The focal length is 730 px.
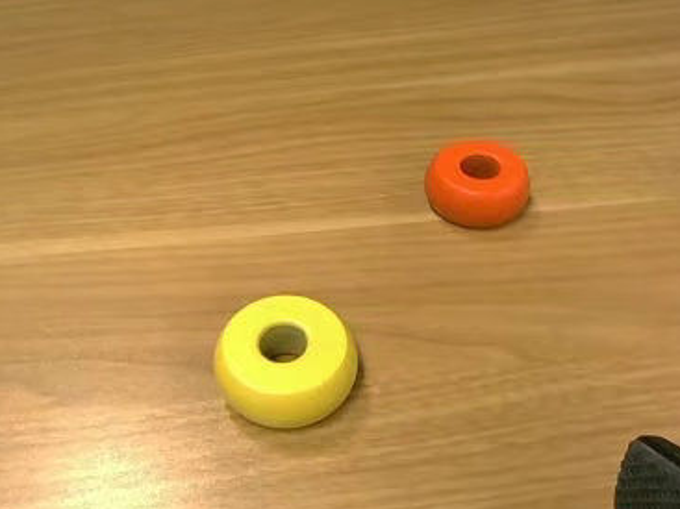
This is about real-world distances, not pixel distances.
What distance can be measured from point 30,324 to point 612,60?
1.084 ft

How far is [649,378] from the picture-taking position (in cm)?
25.8

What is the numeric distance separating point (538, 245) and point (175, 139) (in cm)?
18.0

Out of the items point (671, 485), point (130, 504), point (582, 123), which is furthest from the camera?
point (582, 123)

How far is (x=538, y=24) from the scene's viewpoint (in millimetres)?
441

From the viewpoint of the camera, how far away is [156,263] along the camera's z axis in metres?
0.295

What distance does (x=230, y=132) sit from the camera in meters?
0.362

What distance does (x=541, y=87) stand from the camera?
1.279ft

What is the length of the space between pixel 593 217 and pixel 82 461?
0.225 metres

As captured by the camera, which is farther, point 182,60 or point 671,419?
point 182,60

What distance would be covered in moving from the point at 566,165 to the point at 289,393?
7.29 inches

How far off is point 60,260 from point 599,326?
0.214m

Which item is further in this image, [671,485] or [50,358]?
[50,358]

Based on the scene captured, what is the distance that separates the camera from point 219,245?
0.303 m

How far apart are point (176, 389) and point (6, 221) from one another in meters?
0.128

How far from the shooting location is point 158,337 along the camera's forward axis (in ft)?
0.876

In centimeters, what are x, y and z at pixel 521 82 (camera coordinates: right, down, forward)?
(9.6, -9.2, 39.5)

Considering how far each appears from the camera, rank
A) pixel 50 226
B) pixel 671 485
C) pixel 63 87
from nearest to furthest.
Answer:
pixel 671 485
pixel 50 226
pixel 63 87

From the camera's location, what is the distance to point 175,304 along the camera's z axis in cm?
28.0

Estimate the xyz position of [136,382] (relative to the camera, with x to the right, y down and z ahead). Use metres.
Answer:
(-0.072, 0.045, 0.253)

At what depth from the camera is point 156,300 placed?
0.280 meters

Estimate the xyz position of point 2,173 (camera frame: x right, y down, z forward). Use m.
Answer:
(-0.165, -0.040, 0.339)

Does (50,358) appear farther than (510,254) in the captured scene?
No
